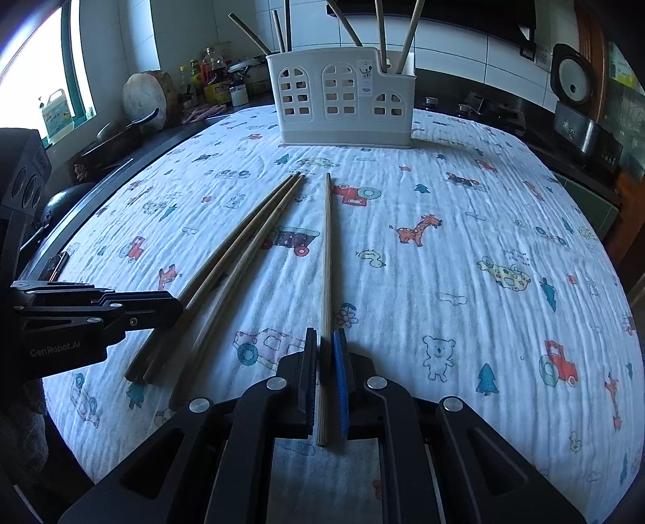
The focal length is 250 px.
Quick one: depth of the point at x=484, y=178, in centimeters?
24cm
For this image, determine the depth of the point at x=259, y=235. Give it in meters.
0.19m
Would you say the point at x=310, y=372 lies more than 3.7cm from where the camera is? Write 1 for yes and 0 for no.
1
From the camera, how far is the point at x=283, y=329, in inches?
5in
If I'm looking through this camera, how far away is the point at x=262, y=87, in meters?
0.84m
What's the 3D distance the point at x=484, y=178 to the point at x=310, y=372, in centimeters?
30cm
